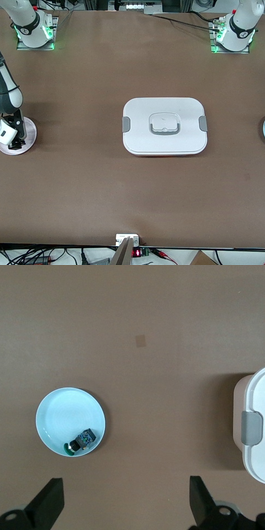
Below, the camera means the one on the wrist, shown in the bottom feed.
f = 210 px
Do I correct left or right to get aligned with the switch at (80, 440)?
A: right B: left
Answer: B
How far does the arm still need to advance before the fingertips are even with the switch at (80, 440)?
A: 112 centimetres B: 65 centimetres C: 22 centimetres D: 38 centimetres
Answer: D
